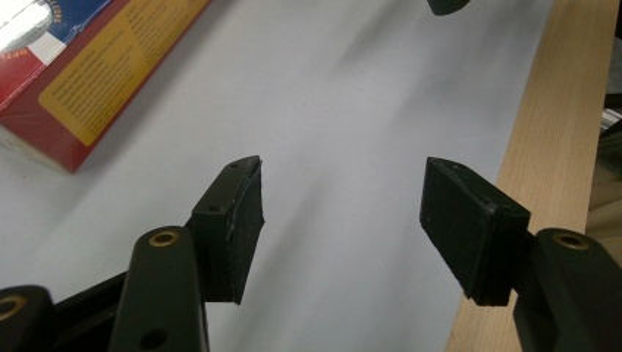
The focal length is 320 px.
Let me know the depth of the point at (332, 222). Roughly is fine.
16 cm
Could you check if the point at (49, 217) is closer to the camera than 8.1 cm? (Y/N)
N
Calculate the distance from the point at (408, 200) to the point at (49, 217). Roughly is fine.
18 cm
